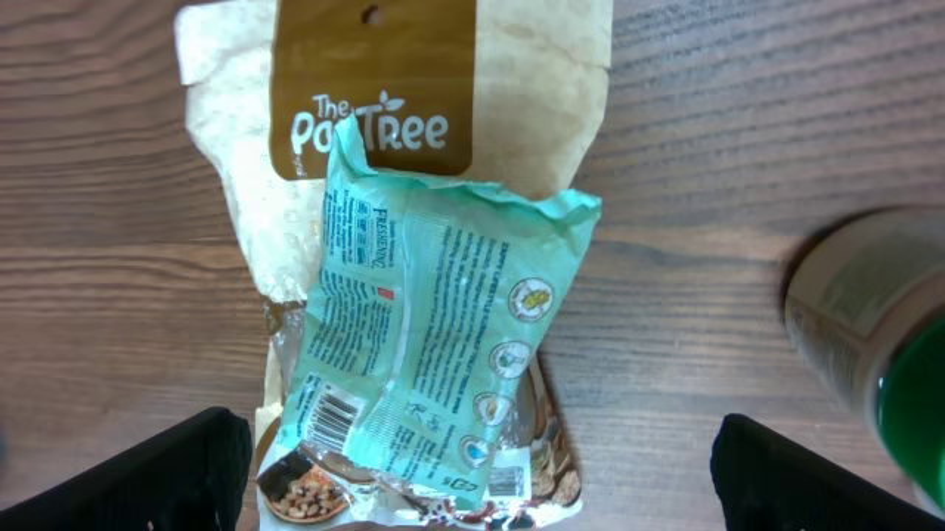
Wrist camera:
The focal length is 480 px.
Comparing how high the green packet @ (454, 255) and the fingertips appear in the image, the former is higher.
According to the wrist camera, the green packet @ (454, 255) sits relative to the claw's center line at 1.8 centimetres up.
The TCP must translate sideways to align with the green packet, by 0.5 centimetres left.
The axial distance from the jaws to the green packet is 4.5 centimetres.
